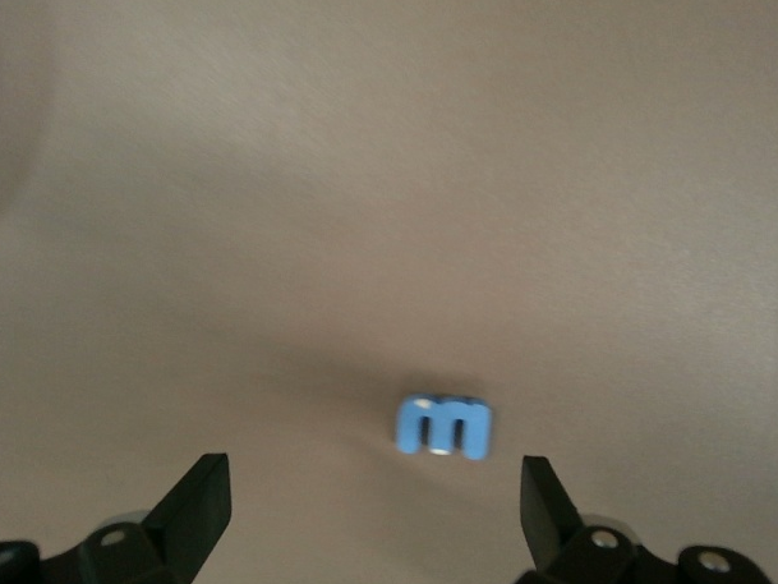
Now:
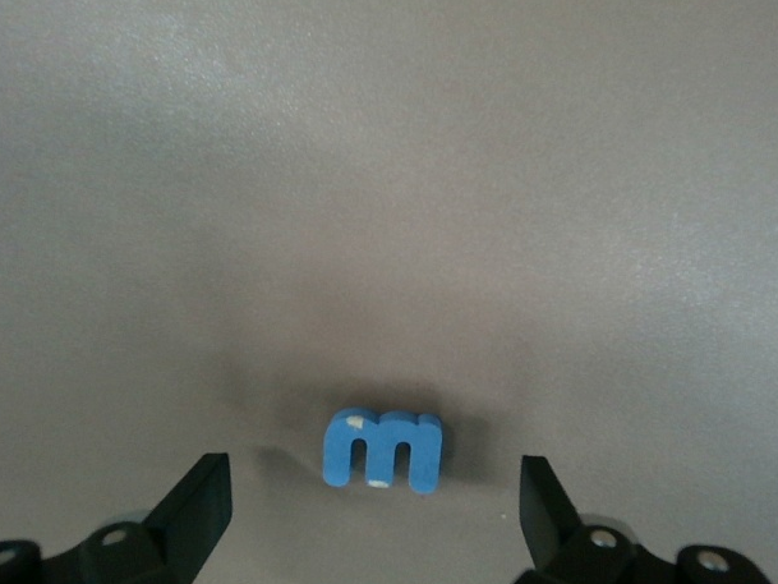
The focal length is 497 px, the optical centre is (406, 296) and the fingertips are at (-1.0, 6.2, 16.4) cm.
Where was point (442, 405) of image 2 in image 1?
[489, 391]
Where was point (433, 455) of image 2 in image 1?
[483, 430]
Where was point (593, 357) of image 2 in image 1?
[606, 354]
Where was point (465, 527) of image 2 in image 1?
[509, 488]
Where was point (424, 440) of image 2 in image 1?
[476, 417]
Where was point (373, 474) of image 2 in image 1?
[435, 444]
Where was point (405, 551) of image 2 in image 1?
[462, 506]
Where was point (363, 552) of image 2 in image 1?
[428, 506]
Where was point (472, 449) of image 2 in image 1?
[513, 425]
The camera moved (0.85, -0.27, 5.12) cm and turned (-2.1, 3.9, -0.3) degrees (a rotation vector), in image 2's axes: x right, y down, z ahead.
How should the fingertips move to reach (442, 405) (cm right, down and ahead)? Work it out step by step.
Same point in image 1: (489, 391)
Lens distortion: small
Corrected for the turn = (489, 391) rotated by (2.1, -3.9, 0.3) degrees = (454, 372)
Shift in y = 372 - 405 = -33 px
Pixels from centre = 372 - 296 = 76 px
Depth = (focal length * move down - pixels from centre * move ahead) / shift = (497 * (-0.27) - 76 * 5.12) / (-33) = (-134.19 - 389.12) / (-33) = -523.31 / (-33) = 15.9 cm
Right of the camera = (x - centre x) * depth / focal length = (442 - 406) * 15.9 / 497 = 1.2 cm
Down from the camera = (y - centre y) * depth / focal length = (405 - 296) * 15.9 / 497 = 3.5 cm
From the fingertips = (right, down, depth) - fingertips = (1.2, 3.5, 15.9) - (-1.0, 6.2, 16.4) = (2.2, -2.7, -0.5) cm
Would closing now pinch that exact spot? no
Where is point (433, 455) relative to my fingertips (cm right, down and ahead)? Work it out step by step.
Same point in image 1: (483, 430)
Lens distortion: small
Corrected for the turn = (483, 430) rotated by (2.1, -3.9, 0.3) degrees = (447, 410)
Shift in y = 410 - 455 = -45 px
Pixels from centre = 410 - 296 = 114 px
Depth = (focal length * move down - pixels from centre * move ahead) / shift = (497 * (-0.27) - 114 * 5.12) / (-45) = (-134.19 - 583.68) / (-45) = -717.87 / (-45) = 16.0 cm
Right of the camera = (x - centre x) * depth / focal length = (433 - 406) * 16.0 / 497 = 0.9 cm
Down from the camera = (y - centre y) * depth / focal length = (455 - 296) * 16.0 / 497 = 5.1 cm
From the fingertips = (right, down, depth) - fingertips = (0.9, 5.1, 16.0) - (-1.0, 6.2, 16.4) = (1.9, -1.1, -0.4) cm
Would closing now pinch that exact spot? maybe
